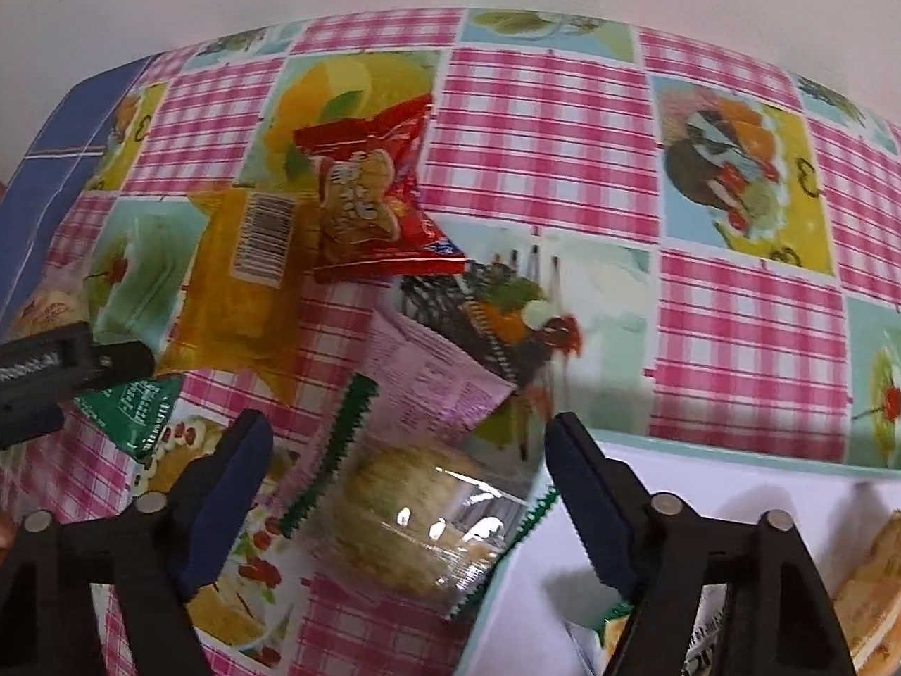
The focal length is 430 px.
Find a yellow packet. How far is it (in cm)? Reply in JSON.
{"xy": [257, 248], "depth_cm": 17.8}
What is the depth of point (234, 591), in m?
0.16
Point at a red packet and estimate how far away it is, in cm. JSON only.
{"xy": [375, 229], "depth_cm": 17.6}
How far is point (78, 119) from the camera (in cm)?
38.0
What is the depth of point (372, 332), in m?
0.17
